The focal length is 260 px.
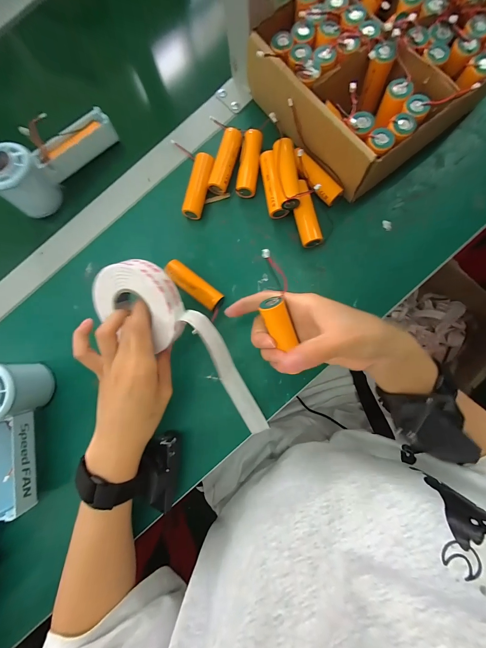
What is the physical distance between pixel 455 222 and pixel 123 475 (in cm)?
42.0

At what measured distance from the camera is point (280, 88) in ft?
0.886

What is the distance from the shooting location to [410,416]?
20.8cm

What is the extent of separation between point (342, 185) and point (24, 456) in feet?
1.455

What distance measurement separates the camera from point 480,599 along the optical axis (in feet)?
0.465

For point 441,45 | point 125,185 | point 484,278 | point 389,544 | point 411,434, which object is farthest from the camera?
point 484,278

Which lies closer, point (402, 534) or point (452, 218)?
point (402, 534)

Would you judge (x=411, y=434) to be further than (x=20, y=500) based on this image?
No

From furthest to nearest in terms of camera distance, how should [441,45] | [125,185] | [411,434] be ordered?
[125,185] → [441,45] → [411,434]

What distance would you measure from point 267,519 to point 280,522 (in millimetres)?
15

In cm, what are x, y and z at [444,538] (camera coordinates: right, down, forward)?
(12.6, 13.4, 16.5)

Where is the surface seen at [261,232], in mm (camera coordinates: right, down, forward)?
(22, -108, 312)

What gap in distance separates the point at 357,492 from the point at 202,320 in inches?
7.35

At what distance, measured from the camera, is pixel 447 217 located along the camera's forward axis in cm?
29.2

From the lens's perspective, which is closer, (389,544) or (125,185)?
(389,544)

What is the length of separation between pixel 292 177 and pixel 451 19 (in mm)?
188

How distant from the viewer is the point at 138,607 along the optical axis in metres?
0.248

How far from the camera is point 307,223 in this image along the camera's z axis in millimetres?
293

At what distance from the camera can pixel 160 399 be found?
0.240m

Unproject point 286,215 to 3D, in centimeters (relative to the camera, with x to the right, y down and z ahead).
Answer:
(5.0, -12.5, 30.3)

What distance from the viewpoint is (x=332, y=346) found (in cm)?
18.7

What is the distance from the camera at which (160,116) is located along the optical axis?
604 mm

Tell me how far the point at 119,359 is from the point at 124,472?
0.100m
